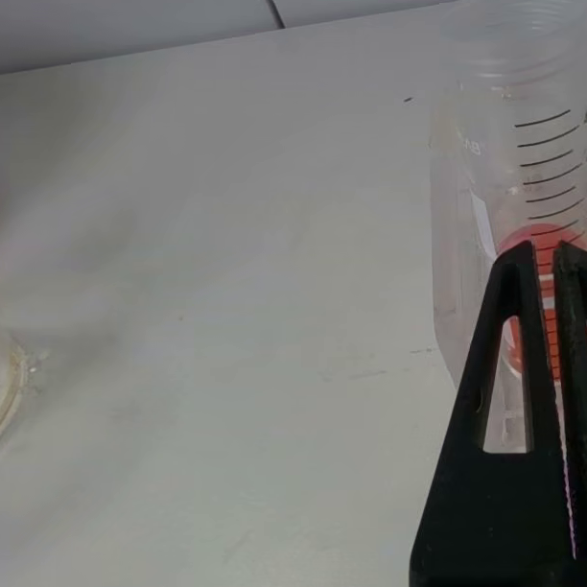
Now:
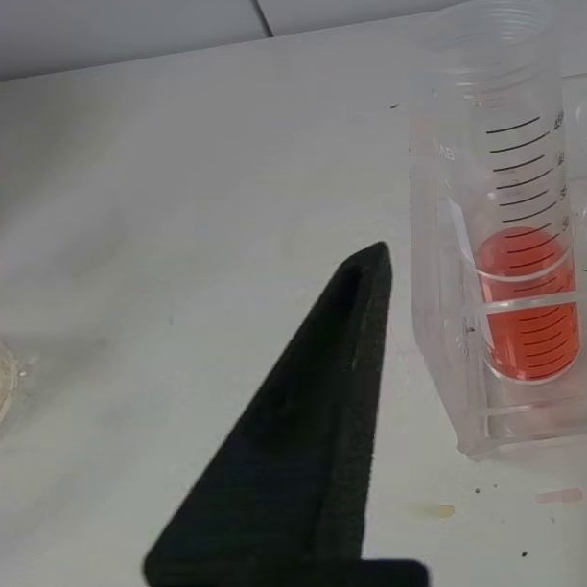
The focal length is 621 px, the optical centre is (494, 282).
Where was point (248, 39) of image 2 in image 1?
[259, 31]
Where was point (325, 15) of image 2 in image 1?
[338, 6]
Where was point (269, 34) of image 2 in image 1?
[280, 25]
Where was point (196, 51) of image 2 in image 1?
[207, 42]
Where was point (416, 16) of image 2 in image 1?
[431, 7]
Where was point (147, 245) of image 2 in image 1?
[157, 239]
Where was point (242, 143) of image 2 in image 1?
[254, 135]
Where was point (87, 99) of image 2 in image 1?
[98, 90]
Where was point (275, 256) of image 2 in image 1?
[288, 251]
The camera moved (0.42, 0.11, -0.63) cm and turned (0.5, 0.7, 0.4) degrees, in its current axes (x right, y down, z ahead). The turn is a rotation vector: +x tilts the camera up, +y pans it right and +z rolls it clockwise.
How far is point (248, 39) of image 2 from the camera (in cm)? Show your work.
In image 1: (259, 31)
Lens distortion: small
Without the rotation = (259, 31) rotated by (-0.5, -0.7, -0.4) degrees = (249, 38)
Disparity in x = 249 - 248 = 1 px, too small to triangulate
Depth by eye ≈ 36.0 cm
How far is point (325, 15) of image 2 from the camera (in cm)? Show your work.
In image 1: (338, 6)
Lens distortion: small
Without the rotation = (338, 6) rotated by (-0.5, -0.7, -0.4) degrees = (329, 13)
Disparity in x = 329 - 325 = 4 px, too small to triangulate
Depth by eye ≈ 35.2 cm
